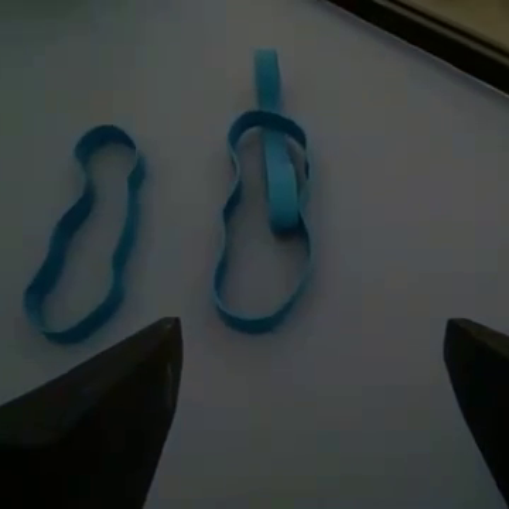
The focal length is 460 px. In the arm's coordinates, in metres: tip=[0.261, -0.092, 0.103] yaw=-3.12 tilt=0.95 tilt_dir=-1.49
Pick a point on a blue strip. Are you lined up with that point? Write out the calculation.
Blue strip: pixel (106, 135)
Spot straight below the gripper: (323, 442)
Error right in the image ~ -0.136 m
Error up in the image ~ 0.199 m
Image right, in the arm's axes = (cos(yaw), sin(yaw)) = (cos(-3.12), sin(-3.12)) = (-1.000, -0.022)
Image up, in the arm's axes = (-sin(yaw), cos(yaw)) = (0.022, -1.000)
Move = error right * image right + error up * image up = -0.136 * (-1.000, -0.022) + 0.199 * (0.022, -1.000) = (0.140, -0.196) m
Goal = tip + move = (0.261, -0.092) + (0.140, -0.196) = (0.401, -0.288) m
Distance to move = sqrt(0.140**2 + (-0.196)**2) = 0.241 m
Lined up (within 0.02 m)? 0.241 >= 0.02, so no
